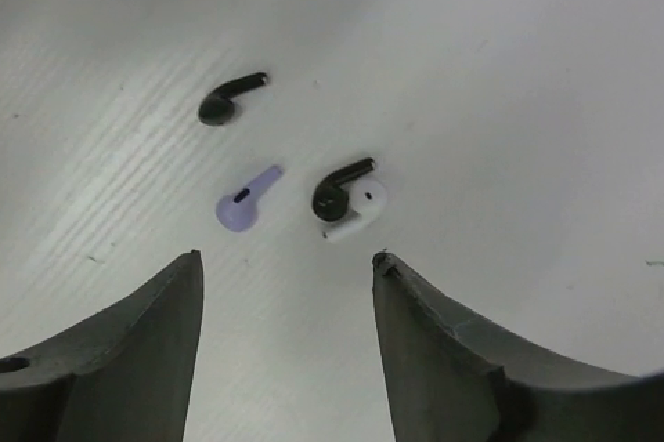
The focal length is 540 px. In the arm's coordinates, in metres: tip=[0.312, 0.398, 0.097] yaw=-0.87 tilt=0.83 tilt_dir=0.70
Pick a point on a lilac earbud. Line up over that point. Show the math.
Lilac earbud: pixel (237, 210)
Where the gripper would land: (289, 230)
Offset right in the image ≈ -0.021 m
Offset up in the image ≈ 0.009 m
Image right, in the arm's axes = (cos(yaw), sin(yaw)) = (cos(-0.87), sin(-0.87)) = (0.645, -0.764)
Image up, in the arm's axes = (-sin(yaw), cos(yaw)) = (0.764, 0.645)
Move = offset right × image right + offset up × image up = -0.021 × (0.645, -0.764) + 0.009 × (0.764, 0.645) = (-0.007, 0.022) m
New position = tip + move = (0.312, 0.398) + (-0.007, 0.022) = (0.305, 0.420) m
Distance to move = √((-0.007)² + 0.022²) = 0.023 m
Lined up before the move (within 0.02 m)? 0.023 ≥ 0.02, so no
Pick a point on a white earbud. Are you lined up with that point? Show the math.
White earbud: pixel (367, 192)
Where the gripper would land: (289, 230)
Offset right in the image ≈ 0.032 m
Offset up in the image ≈ 0.016 m
Image right, in the arm's axes = (cos(yaw), sin(yaw)) = (cos(-0.87), sin(-0.87)) = (0.645, -0.764)
Image up, in the arm's axes = (-sin(yaw), cos(yaw)) = (0.764, 0.645)
Move = offset right × image right + offset up × image up = 0.032 × (0.645, -0.764) + 0.016 × (0.764, 0.645) = (0.033, -0.014) m
New position = tip + move = (0.312, 0.398) + (0.033, -0.014) = (0.345, 0.384) m
Distance to move = √(0.033² + (-0.014)²) = 0.036 m
Lined up (within 0.02 m)? 0.036 ≥ 0.02, so no
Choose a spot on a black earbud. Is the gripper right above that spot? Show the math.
Black earbud: pixel (216, 109)
Where the gripper would land: (289, 230)
Offset right in the image ≈ -0.030 m
Offset up in the image ≈ 0.050 m
Image right, in the arm's axes = (cos(yaw), sin(yaw)) = (cos(-0.87), sin(-0.87)) = (0.645, -0.764)
Image up, in the arm's axes = (-sin(yaw), cos(yaw)) = (0.764, 0.645)
Move = offset right × image right + offset up × image up = -0.030 × (0.645, -0.764) + 0.050 × (0.764, 0.645) = (0.019, 0.055) m
New position = tip + move = (0.312, 0.398) + (0.019, 0.055) = (0.331, 0.453) m
Distance to move = √(0.019² + 0.055²) = 0.058 m
Lined up (within 0.02 m)? 0.058 ≥ 0.02, so no
